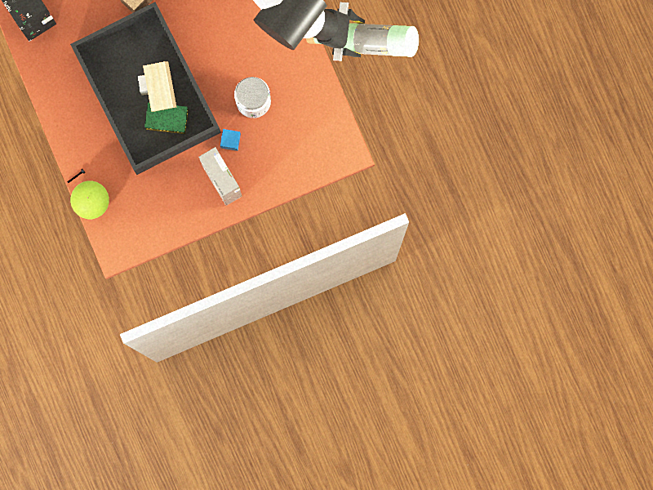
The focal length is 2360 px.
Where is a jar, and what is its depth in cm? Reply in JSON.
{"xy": [252, 97], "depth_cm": 490.5}
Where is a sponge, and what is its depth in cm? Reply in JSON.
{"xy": [167, 119], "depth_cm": 498.3}
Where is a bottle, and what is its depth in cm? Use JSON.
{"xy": [380, 39], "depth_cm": 465.5}
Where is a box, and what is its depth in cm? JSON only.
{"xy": [220, 176], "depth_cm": 482.3}
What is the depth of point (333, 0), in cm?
589.0
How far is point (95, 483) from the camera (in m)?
5.781
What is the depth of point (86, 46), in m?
5.017
